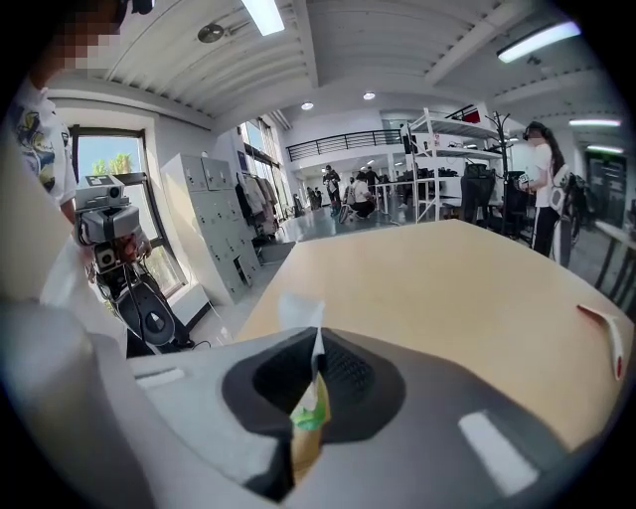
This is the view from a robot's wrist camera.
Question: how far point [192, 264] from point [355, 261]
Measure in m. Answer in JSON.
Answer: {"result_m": 1.934}

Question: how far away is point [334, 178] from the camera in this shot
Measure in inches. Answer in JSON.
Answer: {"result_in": 175.7}

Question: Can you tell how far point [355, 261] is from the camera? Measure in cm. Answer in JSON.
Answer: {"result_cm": 54.3}

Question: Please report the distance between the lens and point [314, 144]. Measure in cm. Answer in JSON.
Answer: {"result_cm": 469.4}

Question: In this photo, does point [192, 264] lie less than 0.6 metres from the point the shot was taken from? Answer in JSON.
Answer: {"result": false}

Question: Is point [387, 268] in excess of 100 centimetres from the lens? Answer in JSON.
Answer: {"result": false}

